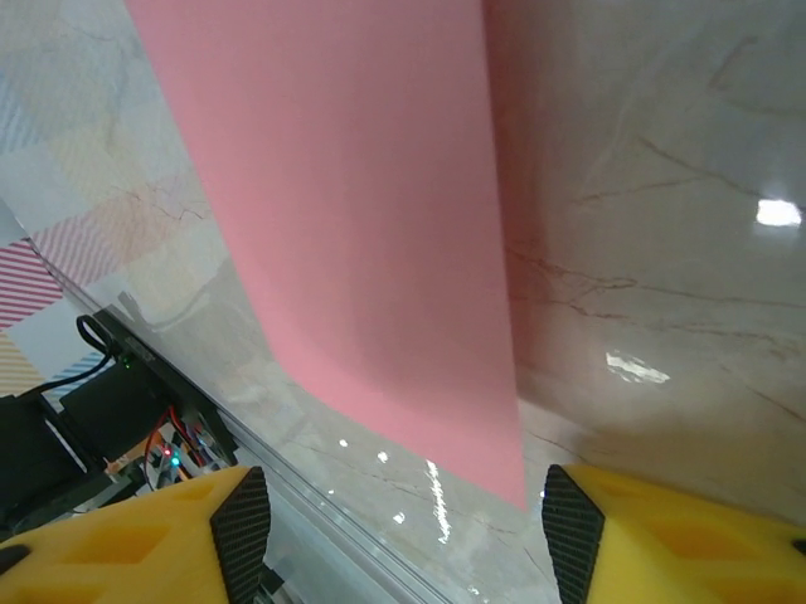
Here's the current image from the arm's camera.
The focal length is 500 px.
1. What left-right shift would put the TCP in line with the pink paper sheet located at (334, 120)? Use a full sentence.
The horizontal offset in the image from the tool tip to the pink paper sheet located at (334, 120) is 1.2 centimeters left.
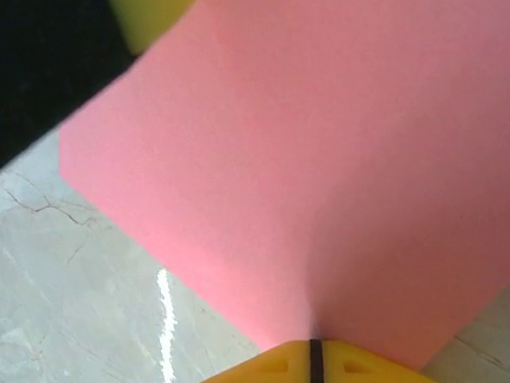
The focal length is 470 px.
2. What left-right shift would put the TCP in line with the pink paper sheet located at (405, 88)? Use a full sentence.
The horizontal offset in the image from the tool tip to the pink paper sheet located at (405, 88) is 1.1 centimeters right.
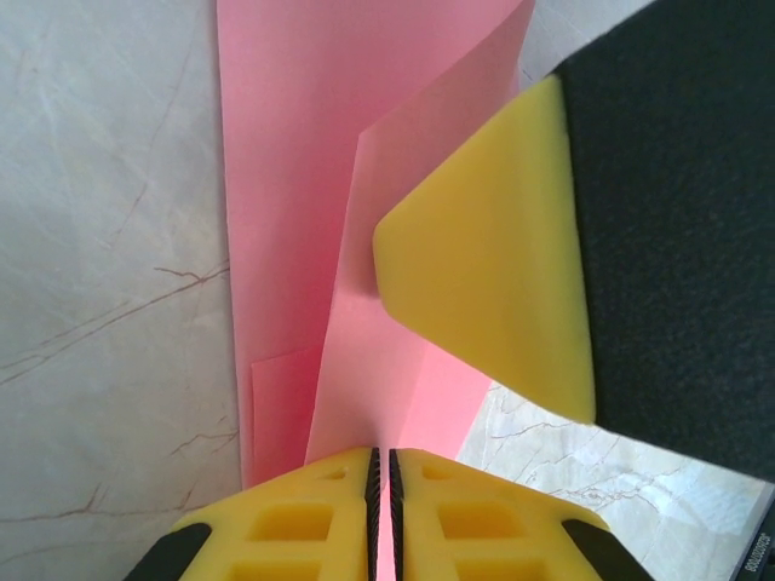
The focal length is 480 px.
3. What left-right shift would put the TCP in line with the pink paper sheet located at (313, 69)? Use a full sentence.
The horizontal offset in the image from the tool tip to the pink paper sheet located at (313, 69) is 1.5 centimeters left.
